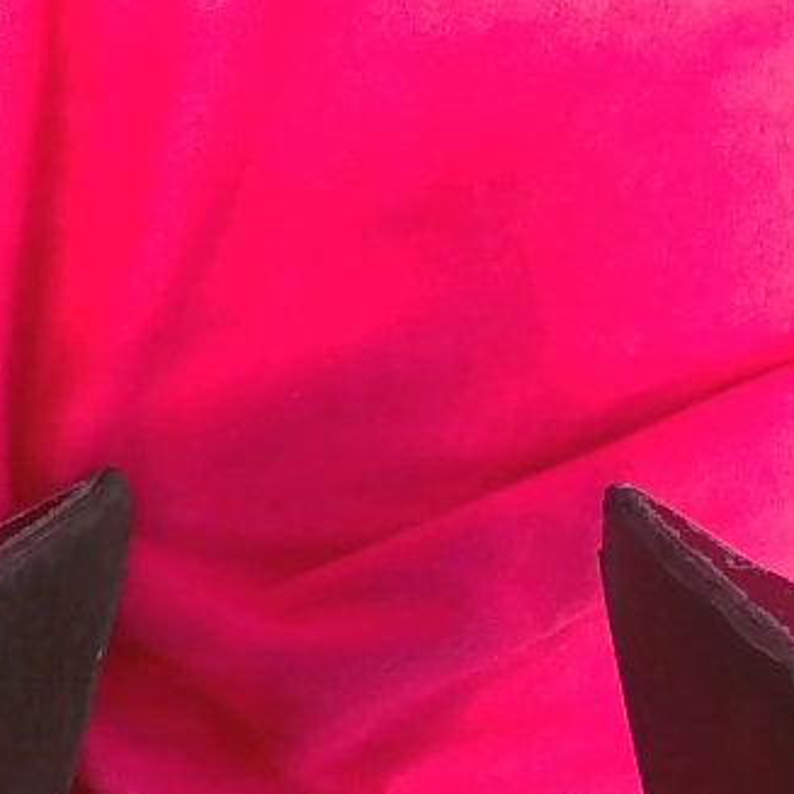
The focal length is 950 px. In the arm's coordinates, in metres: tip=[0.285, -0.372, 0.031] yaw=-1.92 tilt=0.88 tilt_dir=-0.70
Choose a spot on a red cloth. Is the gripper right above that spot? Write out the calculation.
Red cloth: at (392, 178)
Spot straight below the gripper: (336, 490)
Error right in the image ≈ 0.008 m
Error up in the image ≈ 0.052 m
Image right, in the arm's axes = (cos(yaw), sin(yaw)) = (cos(-1.92), sin(-1.92)) = (-0.342, -0.940)
Image up, in the arm's axes = (-sin(yaw), cos(yaw)) = (0.940, -0.342)
Move = error right × image right + error up × image up = 0.008 × (-0.342, -0.940) + 0.052 × (0.940, -0.342) = (0.046, -0.025) m
New position = tip + move = (0.285, -0.372) + (0.046, -0.025) = (0.331, -0.397) m
Distance to move = √(0.046² + (-0.025)²) = 0.052 m
Lined up (within 0.02 m)? 0.052 ≥ 0.02, so no
